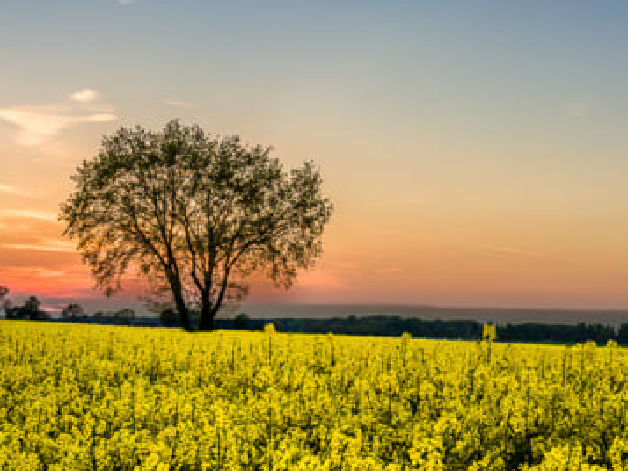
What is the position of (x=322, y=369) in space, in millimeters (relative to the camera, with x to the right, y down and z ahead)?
(297, 3358, 19122)

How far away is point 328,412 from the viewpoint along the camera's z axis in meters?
13.3

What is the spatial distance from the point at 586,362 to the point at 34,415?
11770 mm

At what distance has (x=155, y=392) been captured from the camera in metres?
13.8

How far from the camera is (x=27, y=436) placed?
11.6m

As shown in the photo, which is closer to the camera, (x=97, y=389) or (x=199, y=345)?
(x=97, y=389)

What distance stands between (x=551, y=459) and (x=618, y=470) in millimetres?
1142

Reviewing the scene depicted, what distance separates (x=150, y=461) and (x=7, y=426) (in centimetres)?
403

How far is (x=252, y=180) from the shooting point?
50372 mm

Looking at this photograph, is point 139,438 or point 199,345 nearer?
point 139,438

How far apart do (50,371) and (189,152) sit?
105ft

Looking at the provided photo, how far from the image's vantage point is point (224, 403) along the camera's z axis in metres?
12.6

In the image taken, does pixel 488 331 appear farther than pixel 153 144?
No

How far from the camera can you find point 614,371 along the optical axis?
16892mm

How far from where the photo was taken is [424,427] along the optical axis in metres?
11.9

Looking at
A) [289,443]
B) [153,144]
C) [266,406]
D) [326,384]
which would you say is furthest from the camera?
[153,144]

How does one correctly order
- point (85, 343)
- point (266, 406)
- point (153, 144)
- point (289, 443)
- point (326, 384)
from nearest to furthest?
point (289, 443) < point (266, 406) < point (326, 384) < point (85, 343) < point (153, 144)

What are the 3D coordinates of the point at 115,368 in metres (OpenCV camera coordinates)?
(-4.86, 3.28, 19.78)

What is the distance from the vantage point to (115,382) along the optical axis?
1891 cm

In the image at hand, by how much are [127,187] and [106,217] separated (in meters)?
2.35

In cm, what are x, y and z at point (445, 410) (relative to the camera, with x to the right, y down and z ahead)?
(240, 313, 1342)

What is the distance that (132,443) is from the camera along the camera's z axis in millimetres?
10415

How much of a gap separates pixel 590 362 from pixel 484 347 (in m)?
2.64
